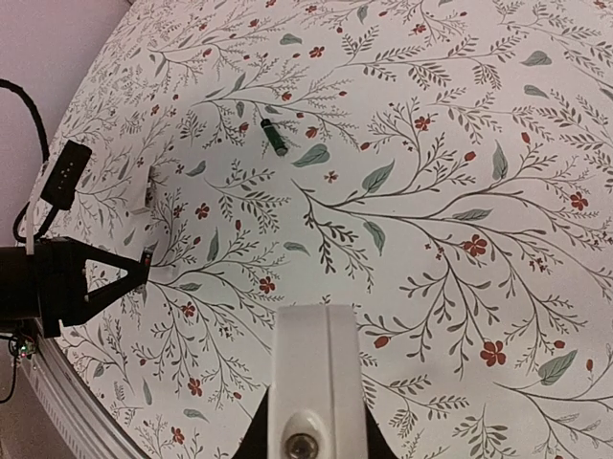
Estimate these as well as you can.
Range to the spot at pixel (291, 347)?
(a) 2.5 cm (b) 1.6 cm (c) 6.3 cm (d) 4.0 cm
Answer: (c)
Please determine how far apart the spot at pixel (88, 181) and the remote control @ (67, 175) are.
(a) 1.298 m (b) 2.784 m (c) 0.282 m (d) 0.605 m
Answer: (c)
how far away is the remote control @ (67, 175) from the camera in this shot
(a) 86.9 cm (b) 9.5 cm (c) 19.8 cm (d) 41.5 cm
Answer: (c)
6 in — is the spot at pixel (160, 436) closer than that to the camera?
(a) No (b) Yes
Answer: (a)
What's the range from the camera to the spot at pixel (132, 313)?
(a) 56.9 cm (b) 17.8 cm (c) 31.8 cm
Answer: (c)
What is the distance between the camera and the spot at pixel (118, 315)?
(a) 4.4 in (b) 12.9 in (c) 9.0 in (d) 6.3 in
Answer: (b)
